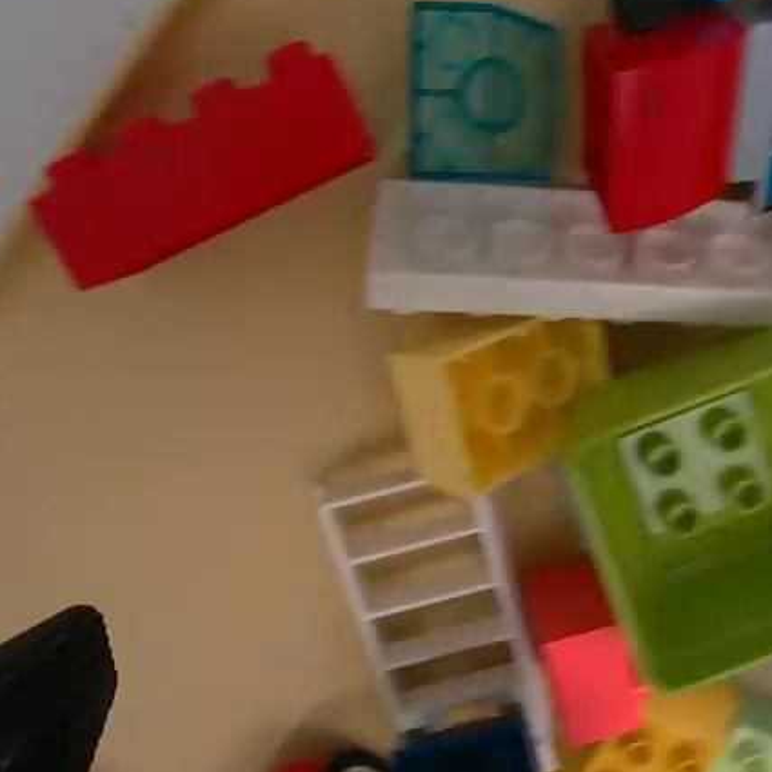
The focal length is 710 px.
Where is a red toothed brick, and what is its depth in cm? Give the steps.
Pixel: (207, 171)
Opposite edges: (49, 239), (351, 92)
Size in the image = √((351 - 49)² + (239 - 92)²) = 336 px
True size ≈ 6.6 cm
Depth = focal length · true size / size in the image = 710 · 6.6 / 336 = 13.9 cm
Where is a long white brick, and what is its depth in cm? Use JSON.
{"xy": [598, 257], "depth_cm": 14.8}
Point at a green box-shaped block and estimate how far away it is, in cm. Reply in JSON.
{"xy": [760, 505], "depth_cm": 16.7}
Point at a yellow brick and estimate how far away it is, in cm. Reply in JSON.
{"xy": [487, 405], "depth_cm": 15.1}
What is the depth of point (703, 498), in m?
0.168
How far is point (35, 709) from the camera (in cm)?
7.8
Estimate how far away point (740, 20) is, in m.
0.134
